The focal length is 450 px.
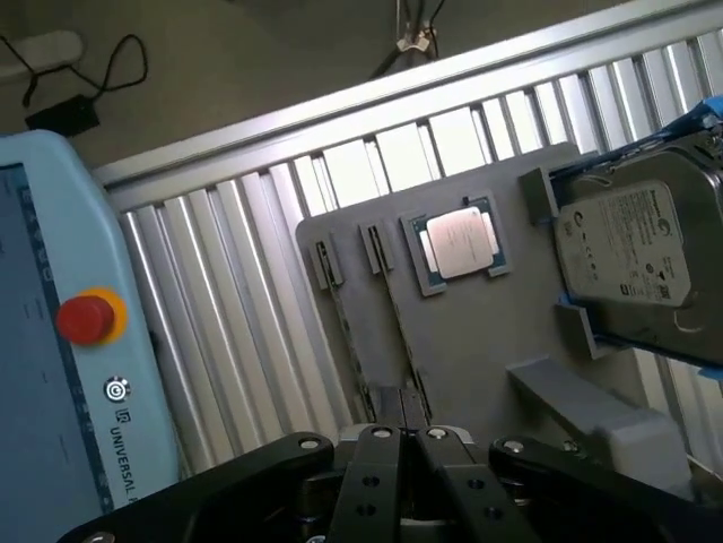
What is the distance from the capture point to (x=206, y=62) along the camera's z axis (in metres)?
1.167

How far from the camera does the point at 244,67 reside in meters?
1.163

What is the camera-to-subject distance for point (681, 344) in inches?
8.35

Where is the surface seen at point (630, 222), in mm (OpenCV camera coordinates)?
(136, -27, 222)

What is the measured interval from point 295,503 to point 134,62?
54.27 inches

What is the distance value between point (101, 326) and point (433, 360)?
21.8 cm

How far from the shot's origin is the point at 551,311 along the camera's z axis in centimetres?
31.8

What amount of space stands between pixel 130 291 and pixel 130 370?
0.169 ft

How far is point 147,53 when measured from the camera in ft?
3.848

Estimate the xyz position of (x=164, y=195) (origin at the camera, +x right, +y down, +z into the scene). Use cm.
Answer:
(-14.5, -6.0, 32.6)

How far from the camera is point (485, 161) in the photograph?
0.323 m

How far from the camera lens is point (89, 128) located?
3.881 feet

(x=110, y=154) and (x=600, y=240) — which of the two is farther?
(x=110, y=154)

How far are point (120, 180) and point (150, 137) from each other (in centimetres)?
98.5

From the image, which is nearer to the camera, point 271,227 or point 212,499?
point 212,499

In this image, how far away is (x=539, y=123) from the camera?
12.72 inches

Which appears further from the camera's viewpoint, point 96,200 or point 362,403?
point 362,403
